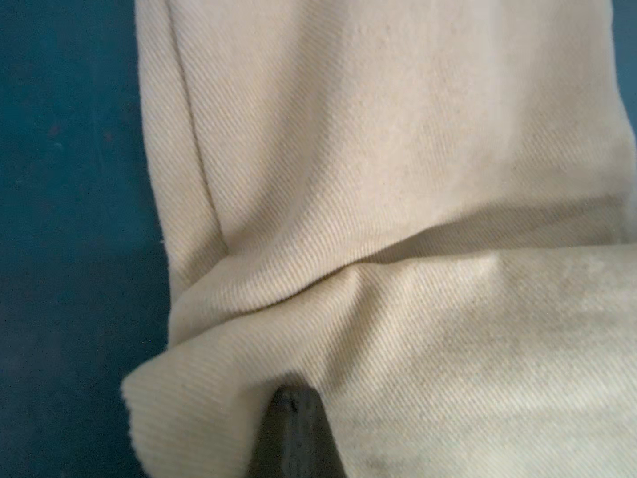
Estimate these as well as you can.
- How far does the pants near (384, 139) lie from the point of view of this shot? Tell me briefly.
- About 9.1 centimetres.
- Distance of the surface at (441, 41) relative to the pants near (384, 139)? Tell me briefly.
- 3.9 centimetres
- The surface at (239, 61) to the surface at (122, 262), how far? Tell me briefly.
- Just about 6.8 centimetres.
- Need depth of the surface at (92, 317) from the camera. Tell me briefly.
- Estimated at 8.3 centimetres.
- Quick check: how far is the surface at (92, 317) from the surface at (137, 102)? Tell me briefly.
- Approximately 6.2 centimetres.
